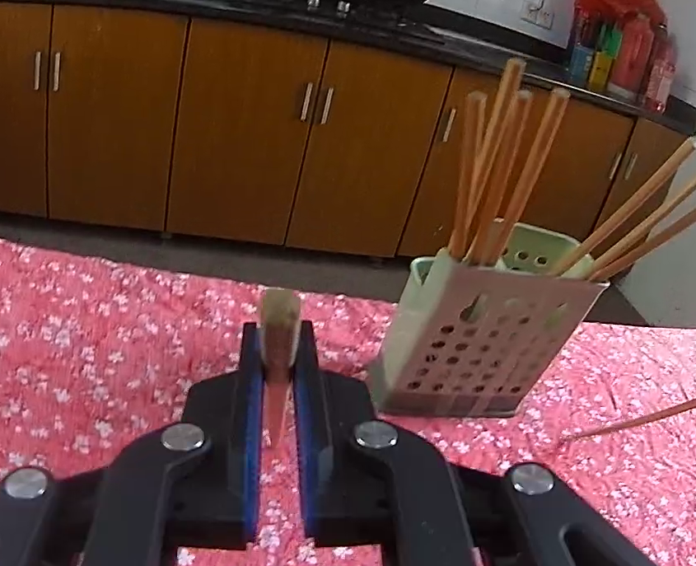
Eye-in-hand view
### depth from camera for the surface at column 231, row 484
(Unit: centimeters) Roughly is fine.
7 cm.

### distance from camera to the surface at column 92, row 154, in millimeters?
1264 mm.

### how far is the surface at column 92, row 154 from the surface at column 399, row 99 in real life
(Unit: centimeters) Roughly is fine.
89 cm.

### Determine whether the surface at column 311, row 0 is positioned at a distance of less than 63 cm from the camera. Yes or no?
No.

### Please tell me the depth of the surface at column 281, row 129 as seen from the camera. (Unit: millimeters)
1348 mm.

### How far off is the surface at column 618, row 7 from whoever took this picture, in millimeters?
1612 mm.

